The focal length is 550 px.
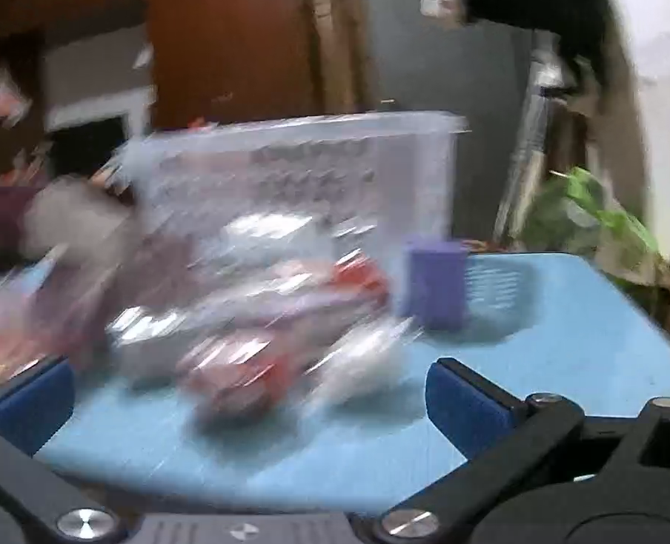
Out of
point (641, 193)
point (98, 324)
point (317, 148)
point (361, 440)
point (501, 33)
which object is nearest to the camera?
point (361, 440)

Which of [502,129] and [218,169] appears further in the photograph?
[502,129]

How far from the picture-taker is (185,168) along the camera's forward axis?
0.43 meters

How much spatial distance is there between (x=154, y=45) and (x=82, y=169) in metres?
0.95

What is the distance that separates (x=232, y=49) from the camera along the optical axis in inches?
97.13

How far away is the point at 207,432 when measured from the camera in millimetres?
219

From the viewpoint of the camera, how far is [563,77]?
130.1cm

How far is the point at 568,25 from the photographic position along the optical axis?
1.17 m

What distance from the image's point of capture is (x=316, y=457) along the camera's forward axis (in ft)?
0.66

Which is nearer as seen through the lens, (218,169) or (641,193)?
(218,169)

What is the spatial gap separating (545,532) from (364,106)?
2900 millimetres

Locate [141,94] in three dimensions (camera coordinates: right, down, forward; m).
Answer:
(-1.149, -1.073, 3.063)

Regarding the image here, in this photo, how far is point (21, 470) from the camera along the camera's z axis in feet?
0.21

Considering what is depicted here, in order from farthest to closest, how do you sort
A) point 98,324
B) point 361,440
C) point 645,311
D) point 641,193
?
point 641,193
point 645,311
point 98,324
point 361,440

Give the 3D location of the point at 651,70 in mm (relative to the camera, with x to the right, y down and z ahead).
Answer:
(702, -410, 997)

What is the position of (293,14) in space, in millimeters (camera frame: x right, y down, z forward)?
(-167, -1205, 2389)

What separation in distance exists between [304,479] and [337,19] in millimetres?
2914

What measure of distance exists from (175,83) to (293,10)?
698 millimetres

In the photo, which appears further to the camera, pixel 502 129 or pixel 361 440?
pixel 502 129

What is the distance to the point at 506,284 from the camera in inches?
16.37

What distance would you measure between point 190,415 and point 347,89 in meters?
2.75

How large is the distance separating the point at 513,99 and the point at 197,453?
2.79 m

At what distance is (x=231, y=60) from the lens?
8.151 feet
